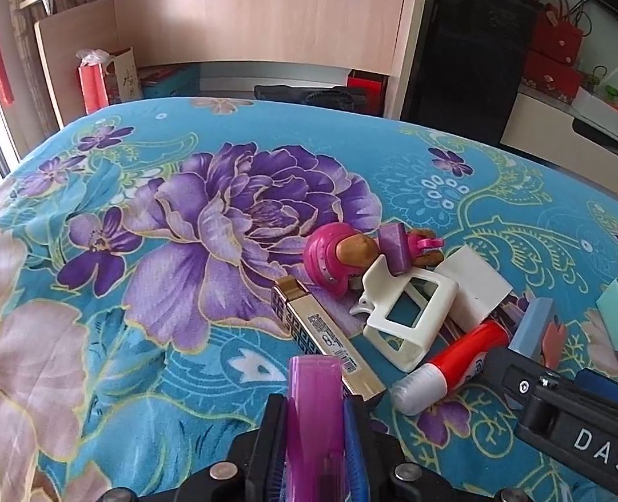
Input: I'd like the distance from the camera to the long gold box @ (x=328, y=344). [millimetres] Digits only.
Output: 159
Input: What's the camera's distance to the red-and-white tube @ (x=454, y=367), in millimetres? Digits only.
Output: 154
Input: How much is the distance from the point at (x=579, y=154) to the floral cloth @ (x=19, y=367), in millimetres? Digits only.
Output: 1634
Input: Work out which of the purple lighter @ (x=314, y=458) and the floral cloth @ (x=19, y=367) is closer to the camera.
Output: purple lighter
